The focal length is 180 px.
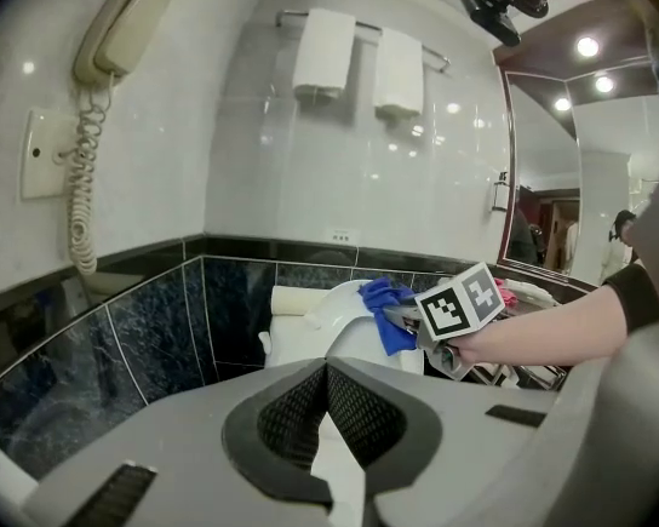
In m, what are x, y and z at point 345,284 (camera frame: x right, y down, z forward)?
(0.032, 0.041, 0.360)

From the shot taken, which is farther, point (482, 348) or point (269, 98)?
point (269, 98)

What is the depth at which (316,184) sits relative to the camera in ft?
1.594

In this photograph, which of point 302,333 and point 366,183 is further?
point 366,183

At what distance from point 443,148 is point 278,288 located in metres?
0.717

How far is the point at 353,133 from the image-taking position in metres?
0.464

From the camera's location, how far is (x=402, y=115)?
0.469 m

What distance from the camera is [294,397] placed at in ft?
0.241

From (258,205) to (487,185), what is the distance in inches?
33.81

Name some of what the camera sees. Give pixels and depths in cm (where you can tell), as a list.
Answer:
- wall telephone [112, 32]
- cloth [380, 310]: 33.7 cm

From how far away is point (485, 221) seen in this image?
616mm

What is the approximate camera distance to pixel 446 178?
0.544m

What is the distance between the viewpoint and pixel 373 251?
55.9 cm

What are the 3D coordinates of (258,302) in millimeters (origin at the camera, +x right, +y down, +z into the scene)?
(-219, 120, 539)

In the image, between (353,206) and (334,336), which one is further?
(353,206)

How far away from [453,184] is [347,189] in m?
0.401

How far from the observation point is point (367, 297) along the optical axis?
1.150 feet

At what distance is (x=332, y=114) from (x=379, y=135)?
0.497 feet
